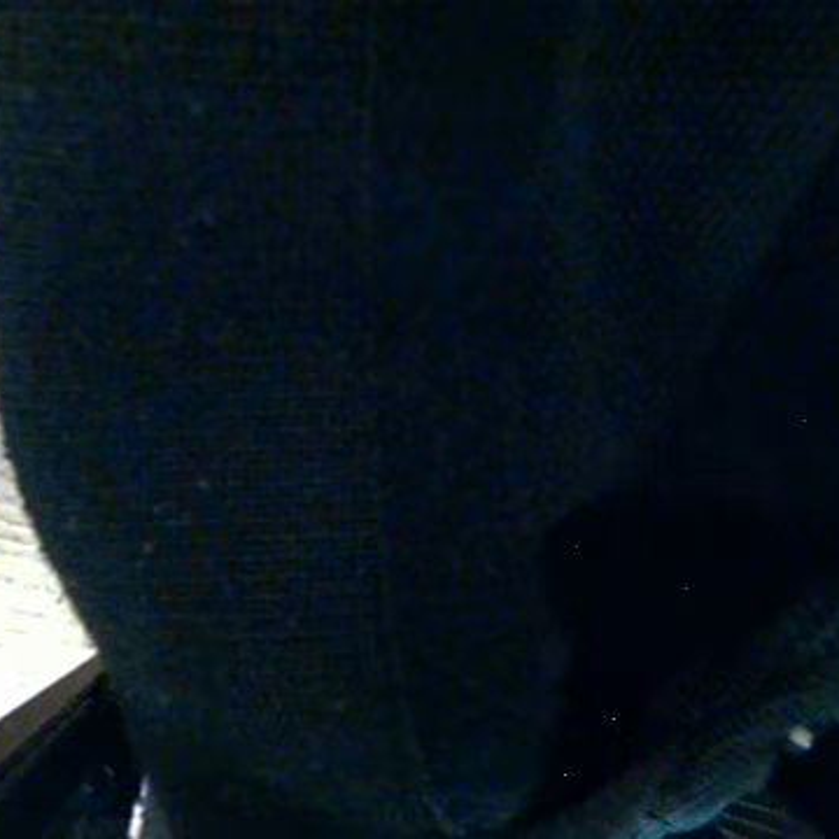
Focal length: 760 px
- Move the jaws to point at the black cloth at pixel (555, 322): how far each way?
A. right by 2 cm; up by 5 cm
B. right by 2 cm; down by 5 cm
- A
